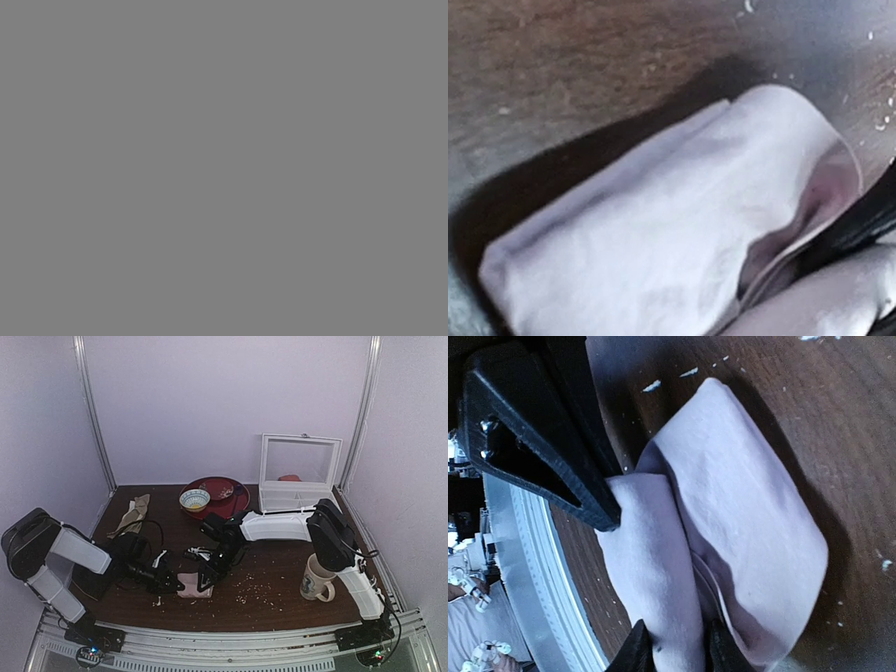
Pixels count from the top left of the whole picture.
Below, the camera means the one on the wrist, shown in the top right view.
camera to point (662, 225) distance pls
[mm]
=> 82 mm
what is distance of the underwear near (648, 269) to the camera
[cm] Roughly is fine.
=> 8 cm
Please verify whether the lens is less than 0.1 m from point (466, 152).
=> Yes
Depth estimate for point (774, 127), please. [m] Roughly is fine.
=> 0.10 m
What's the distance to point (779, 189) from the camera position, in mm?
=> 106 mm
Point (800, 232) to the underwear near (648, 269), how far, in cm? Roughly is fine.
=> 5 cm
